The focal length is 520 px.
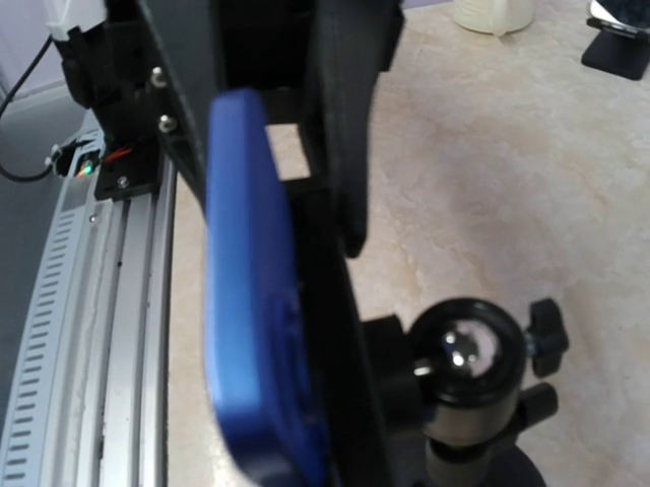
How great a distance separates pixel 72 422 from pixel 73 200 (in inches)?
9.93

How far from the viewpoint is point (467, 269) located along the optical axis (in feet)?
1.22

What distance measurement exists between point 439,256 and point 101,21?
35.8cm

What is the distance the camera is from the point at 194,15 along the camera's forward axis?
0.418 ft

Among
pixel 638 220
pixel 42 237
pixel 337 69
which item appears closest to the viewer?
pixel 337 69

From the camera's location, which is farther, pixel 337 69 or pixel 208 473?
pixel 208 473

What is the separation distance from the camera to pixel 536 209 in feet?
1.30

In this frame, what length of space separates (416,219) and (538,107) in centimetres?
19.5

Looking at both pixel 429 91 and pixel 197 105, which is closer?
pixel 197 105

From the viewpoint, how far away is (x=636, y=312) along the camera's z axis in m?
0.32

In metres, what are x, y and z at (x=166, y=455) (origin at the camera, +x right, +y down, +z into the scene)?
(-0.101, 0.138, 0.318)

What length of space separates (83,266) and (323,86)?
0.37 meters

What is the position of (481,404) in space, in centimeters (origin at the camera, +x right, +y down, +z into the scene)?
(3.9, 3.9, 11.9)

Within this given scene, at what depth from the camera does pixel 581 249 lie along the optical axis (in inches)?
14.36

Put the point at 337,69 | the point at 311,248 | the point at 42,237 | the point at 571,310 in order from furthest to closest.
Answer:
the point at 42,237 → the point at 571,310 → the point at 337,69 → the point at 311,248

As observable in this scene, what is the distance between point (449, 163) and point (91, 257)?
33.0cm

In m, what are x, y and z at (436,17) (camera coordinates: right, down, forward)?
(0.152, -0.296, 0.637)

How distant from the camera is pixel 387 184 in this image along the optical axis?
0.44 meters

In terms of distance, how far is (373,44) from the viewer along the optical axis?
13.8cm

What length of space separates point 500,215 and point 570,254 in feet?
0.21

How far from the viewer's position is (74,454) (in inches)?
12.60

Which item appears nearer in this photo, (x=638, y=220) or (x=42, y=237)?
(x=638, y=220)

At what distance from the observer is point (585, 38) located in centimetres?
55.7
